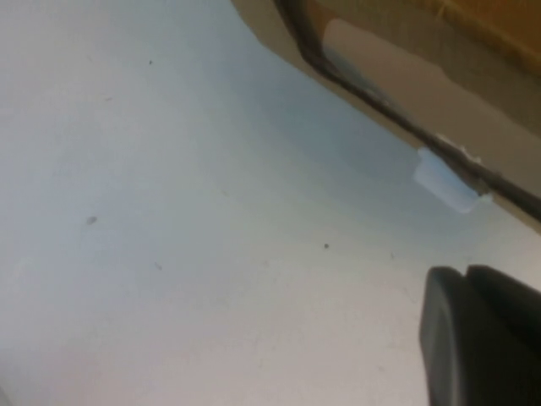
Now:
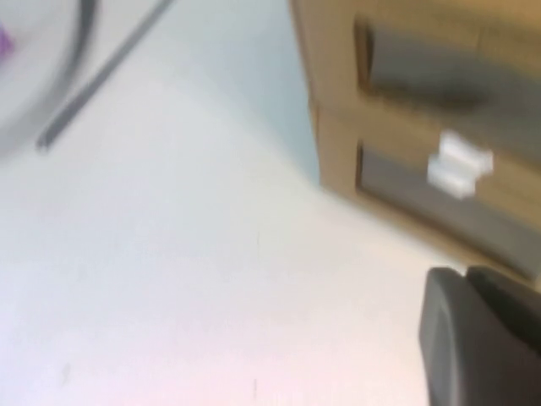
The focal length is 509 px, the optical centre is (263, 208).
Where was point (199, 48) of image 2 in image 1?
out of view
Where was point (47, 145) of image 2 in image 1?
out of view
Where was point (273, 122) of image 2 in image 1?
out of view
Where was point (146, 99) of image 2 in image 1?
out of view
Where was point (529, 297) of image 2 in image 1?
on the gripper
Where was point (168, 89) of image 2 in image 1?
out of view
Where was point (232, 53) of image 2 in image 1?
out of view
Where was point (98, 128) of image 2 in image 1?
out of view
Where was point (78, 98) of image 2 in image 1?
out of view
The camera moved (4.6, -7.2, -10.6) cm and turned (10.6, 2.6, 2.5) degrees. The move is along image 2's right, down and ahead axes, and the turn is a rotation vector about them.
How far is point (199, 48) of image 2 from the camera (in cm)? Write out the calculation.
Same point in image 1: out of view, so can't triangulate
Estimated depth ~ 78.0 cm
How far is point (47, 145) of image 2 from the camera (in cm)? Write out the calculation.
Same point in image 1: out of view, so can't triangulate
Estimated depth ~ 72.7 cm
